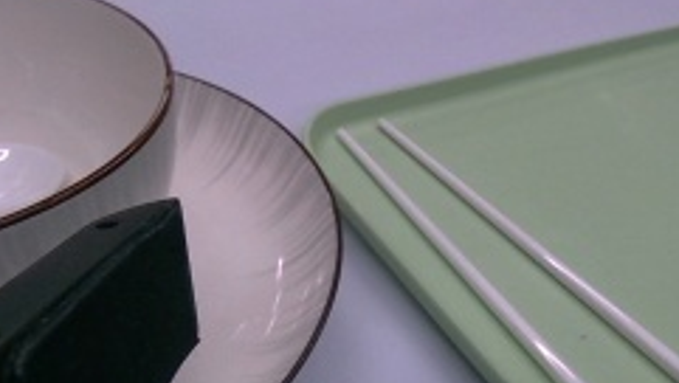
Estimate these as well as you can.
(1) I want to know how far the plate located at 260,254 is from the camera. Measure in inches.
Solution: 8.1
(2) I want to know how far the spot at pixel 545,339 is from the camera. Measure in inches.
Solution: 7.8
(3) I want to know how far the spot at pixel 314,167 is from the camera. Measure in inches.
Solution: 8.2
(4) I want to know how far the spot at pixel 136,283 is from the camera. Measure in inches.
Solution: 3.2
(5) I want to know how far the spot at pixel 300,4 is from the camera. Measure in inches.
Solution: 14.8
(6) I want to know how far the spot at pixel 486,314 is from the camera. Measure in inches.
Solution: 8.1
